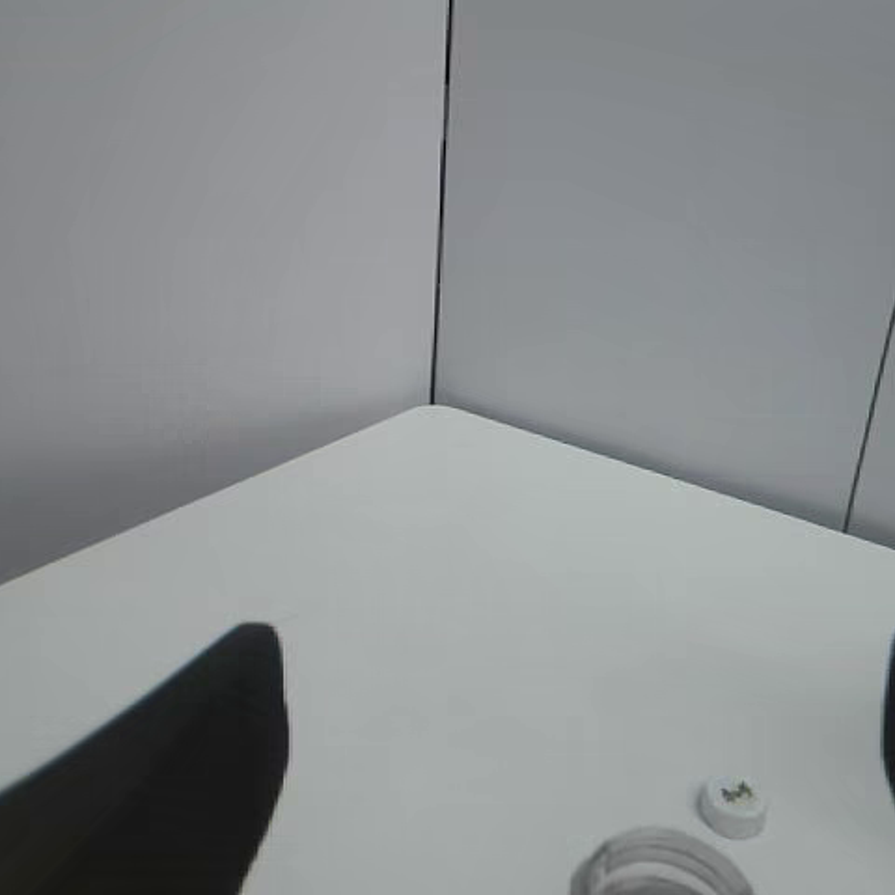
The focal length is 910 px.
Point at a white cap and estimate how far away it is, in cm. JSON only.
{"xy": [729, 800], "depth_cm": 40.4}
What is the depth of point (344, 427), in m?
0.806
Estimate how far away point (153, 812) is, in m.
0.081
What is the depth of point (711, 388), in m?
0.721
